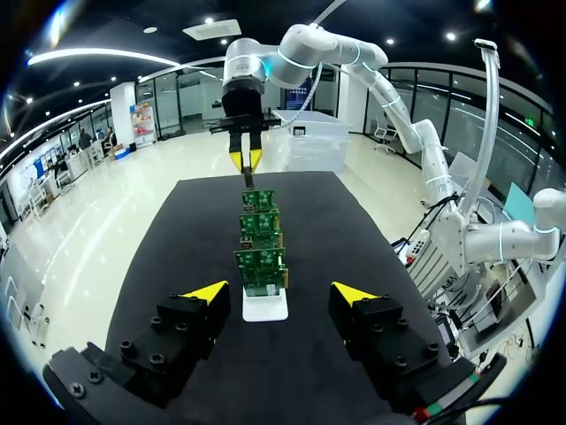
1. What depth does the camera see the boards @ (261, 258) at?
~0.237 m
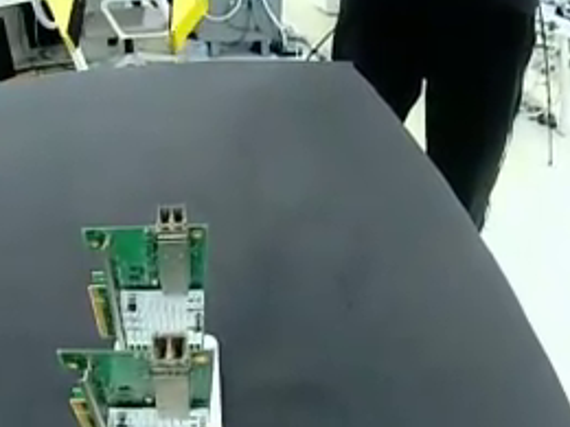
2. What depth does the camera see pixel (551, 106) at?
~2.789 m
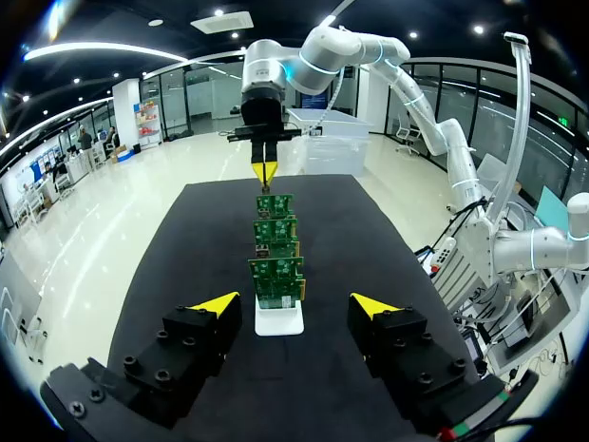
3. What depth does the camera see the white stand @ (280, 320) at?
~0.305 m
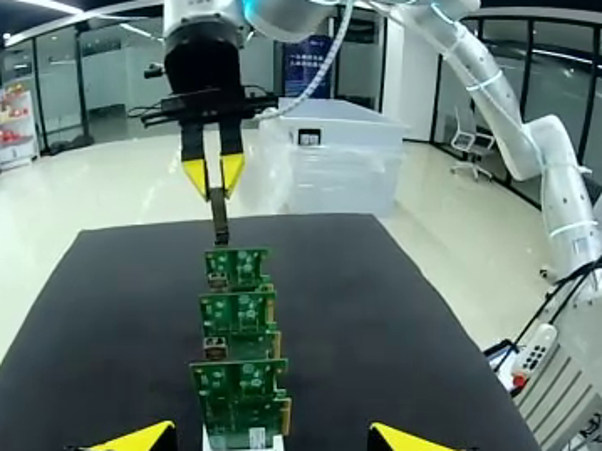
4. What depth does the camera see the optical module @ (220, 213) at?
~0.321 m
